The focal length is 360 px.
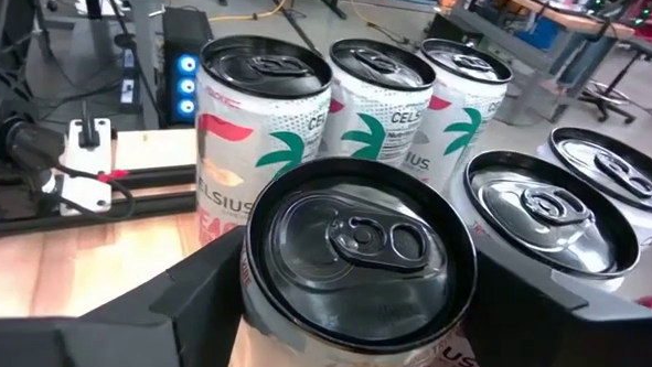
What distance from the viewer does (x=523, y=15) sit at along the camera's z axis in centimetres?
304.7

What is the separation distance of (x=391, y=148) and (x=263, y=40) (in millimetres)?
78

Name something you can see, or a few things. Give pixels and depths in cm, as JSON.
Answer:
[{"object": "held canned beverage", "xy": [354, 251], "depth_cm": 8.1}]

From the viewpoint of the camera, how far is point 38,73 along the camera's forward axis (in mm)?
1850

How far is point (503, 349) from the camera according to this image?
0.08m

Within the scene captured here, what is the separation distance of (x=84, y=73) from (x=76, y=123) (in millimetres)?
1787

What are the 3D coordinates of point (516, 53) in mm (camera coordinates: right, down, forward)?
(1540, -1051, 2901)

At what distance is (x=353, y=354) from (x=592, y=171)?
0.12 metres

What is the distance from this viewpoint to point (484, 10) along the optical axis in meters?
3.33

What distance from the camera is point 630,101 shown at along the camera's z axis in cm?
359.8

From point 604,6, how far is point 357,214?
11.750ft

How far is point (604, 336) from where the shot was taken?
0.179 feet

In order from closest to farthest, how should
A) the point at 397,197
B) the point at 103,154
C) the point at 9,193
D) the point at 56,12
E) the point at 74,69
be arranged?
the point at 397,197 < the point at 9,193 < the point at 103,154 < the point at 74,69 < the point at 56,12

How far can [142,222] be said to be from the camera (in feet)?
1.44

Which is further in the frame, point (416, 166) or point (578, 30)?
point (578, 30)

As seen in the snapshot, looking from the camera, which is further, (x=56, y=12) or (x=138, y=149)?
(x=56, y=12)

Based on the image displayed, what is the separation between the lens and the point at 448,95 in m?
0.19

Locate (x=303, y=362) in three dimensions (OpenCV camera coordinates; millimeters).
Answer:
(-5, 39, 78)
